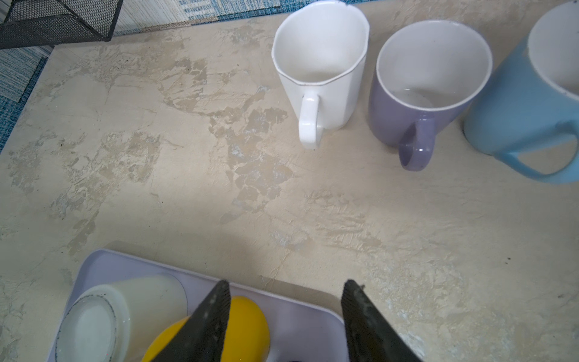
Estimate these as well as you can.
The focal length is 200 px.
**Question:** Assuming the gripper stays put, which way should the white mug at <320, 40> be moved to align with it? Answer left or right.
**Answer:** Left

**Question:** Which way must the lilac mug at <435, 58> move to reach the white mug at <320, 40>, left or right?
**Answer:** Left

**Question:** If the robot picked up the blue mug at <523, 115>, would it need to carry it left or right to reach the lilac mug at <435, 58>?
**Answer:** Left

**Question:** With respect to the picture, does the blue mug at <523, 115> head down or up to reach the lilac mug at <435, 58>?
**Answer:** Up

**Question:** The blue mug at <523, 115> is the goal: which vertical direction on screen gets the white mug at <320, 40> there?
**Answer:** Down

